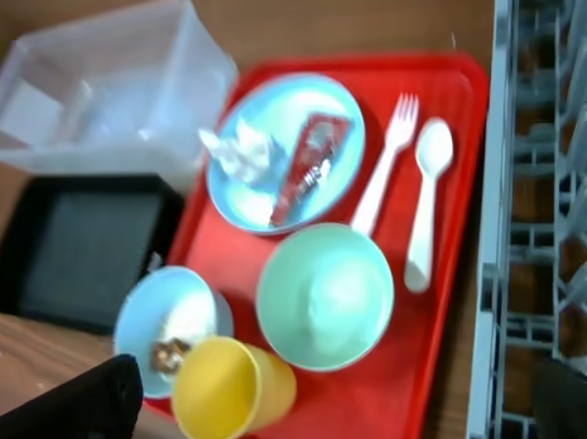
With a tolerance of 5 centimetres, is the gripper pointed at the white plastic spoon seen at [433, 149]?
=> No.
How far is it from the fingertips to the yellow cup? Reply in plain English.
=> Roughly 27.4 centimetres.
how far left or right do the fingers have to go to be in line with the white plastic fork
Reply in plain English.
=> 6.1 centimetres right, approximately.
